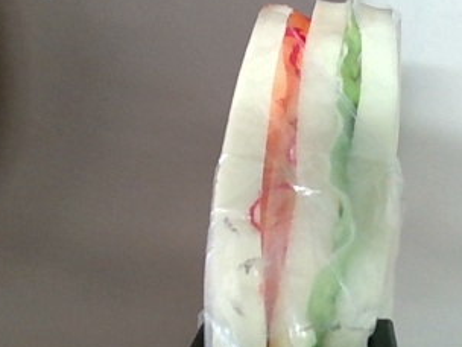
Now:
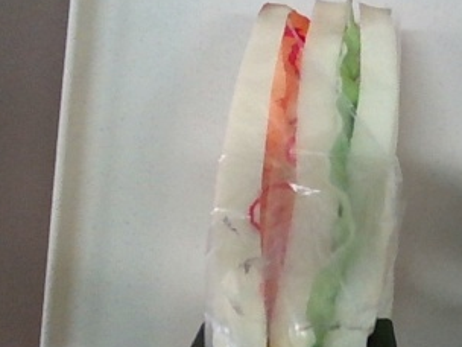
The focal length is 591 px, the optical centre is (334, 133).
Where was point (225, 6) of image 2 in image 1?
[445, 57]
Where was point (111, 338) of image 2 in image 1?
hidden
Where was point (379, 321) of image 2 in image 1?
on the gripper
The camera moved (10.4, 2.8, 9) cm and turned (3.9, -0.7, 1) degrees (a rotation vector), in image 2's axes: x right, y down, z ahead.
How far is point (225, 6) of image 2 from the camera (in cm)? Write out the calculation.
Same point in image 1: (445, 57)
Lens distortion: small
With the camera's turn undone = (445, 57) rotated by (-3.9, 0.7, -1) degrees = (451, 95)
Shift in x = 451 - 225 = 226 px
Pixels from centre = 451 - 334 = 117 px
Depth = (focal length * move right - pixels from centre * move ahead) / shift = (591 * 10.4 - 117 * 9) / 226 = (6146.4 - 1053) / 226 = 5093.4 / 226 = 22.5 cm
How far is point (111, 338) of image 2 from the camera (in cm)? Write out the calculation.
Same point in image 1: hidden, so can't triangulate
Depth ~ 24.7 cm
